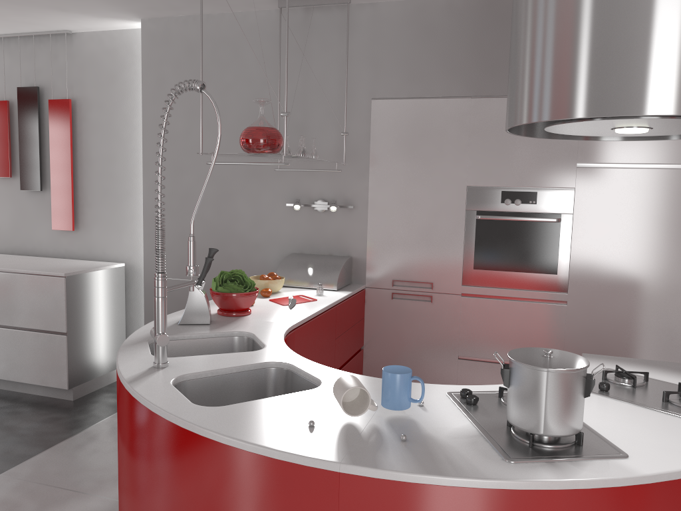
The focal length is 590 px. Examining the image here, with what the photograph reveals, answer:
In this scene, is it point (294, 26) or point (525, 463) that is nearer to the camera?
point (525, 463)

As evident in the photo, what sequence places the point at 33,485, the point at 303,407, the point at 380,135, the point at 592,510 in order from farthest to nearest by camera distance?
the point at 380,135, the point at 33,485, the point at 303,407, the point at 592,510

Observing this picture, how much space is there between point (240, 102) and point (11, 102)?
2.14 m

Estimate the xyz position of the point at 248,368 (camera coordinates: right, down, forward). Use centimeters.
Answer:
(-31, 38, 199)

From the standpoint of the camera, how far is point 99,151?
450 centimetres

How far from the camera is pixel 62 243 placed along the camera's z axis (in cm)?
469

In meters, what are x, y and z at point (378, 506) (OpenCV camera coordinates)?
(0.08, 0.54, 1.28)

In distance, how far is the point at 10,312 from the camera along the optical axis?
13.2 ft

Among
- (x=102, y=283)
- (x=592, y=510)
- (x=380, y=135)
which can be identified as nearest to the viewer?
(x=592, y=510)

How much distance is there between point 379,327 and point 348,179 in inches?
37.5

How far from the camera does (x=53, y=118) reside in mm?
4521

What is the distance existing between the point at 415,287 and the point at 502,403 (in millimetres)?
1986

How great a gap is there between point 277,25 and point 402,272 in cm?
175

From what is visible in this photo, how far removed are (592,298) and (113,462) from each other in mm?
2785

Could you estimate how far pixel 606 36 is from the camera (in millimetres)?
1286

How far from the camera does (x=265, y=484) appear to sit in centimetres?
137

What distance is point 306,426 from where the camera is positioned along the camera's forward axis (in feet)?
4.87

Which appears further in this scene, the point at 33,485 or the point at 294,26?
the point at 294,26

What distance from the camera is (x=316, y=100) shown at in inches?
147

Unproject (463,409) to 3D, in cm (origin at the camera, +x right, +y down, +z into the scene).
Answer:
(34, 42, 162)

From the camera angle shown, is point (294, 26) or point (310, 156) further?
point (294, 26)

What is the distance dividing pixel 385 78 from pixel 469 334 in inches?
64.3

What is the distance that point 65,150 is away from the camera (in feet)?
14.8
